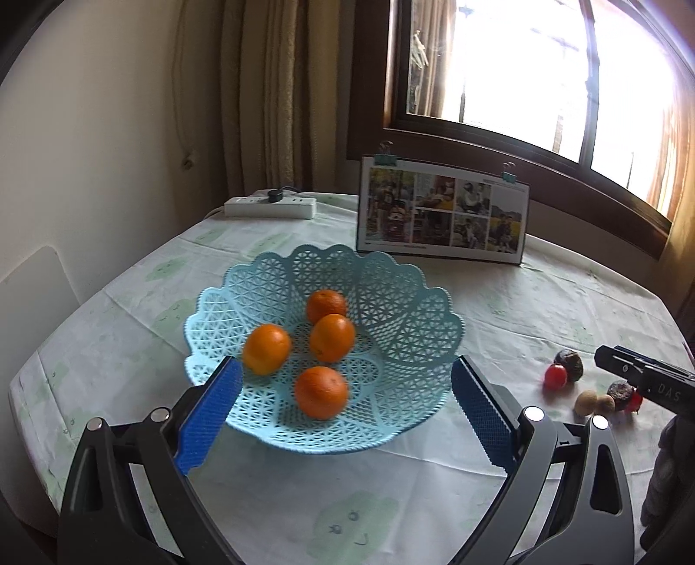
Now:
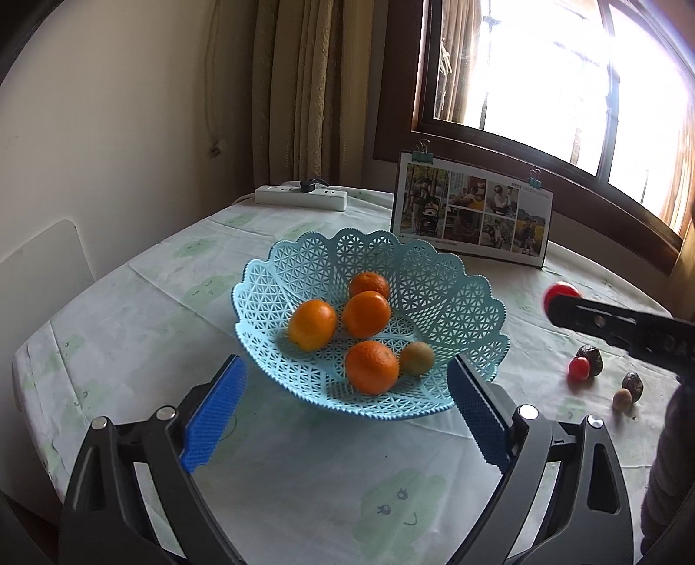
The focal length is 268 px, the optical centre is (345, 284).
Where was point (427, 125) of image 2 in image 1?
[401, 121]
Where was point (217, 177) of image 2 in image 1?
[191, 189]
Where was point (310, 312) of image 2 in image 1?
[261, 338]
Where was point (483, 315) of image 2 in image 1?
[442, 331]
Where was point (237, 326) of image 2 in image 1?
[188, 360]
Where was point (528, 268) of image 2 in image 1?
[505, 266]
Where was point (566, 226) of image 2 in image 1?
[549, 216]
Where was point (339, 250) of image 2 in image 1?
[296, 267]
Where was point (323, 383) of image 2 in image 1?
[277, 408]
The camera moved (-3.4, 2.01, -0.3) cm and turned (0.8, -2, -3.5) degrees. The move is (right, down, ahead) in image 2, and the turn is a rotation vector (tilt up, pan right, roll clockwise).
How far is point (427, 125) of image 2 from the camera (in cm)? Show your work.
Same point in image 1: (401, 121)
Lens distortion: too large to triangulate
Estimated depth: about 77.6 cm
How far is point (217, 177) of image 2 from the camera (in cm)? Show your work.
Same point in image 1: (191, 189)
Lens distortion: too large to triangulate
Estimated depth: about 71.3 cm
